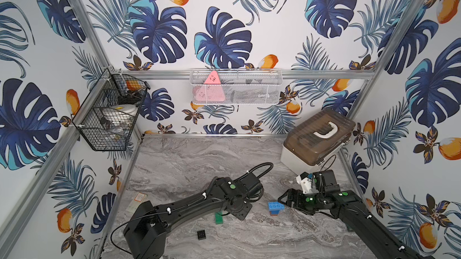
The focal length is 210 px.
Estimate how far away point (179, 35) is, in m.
0.837
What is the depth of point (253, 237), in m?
0.867
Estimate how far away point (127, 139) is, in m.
0.756
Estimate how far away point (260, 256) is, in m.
0.827
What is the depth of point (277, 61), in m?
0.923
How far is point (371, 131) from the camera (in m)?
0.988
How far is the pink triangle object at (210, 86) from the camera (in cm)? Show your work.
Real span ≈ 12.2 cm
Opposite edges: (210, 72), (210, 101)
Span in the image = 101 - 72 = 29 px
Depth = focal length * real span / span in the image = 210 * 12.2 / 29 = 88.3 cm
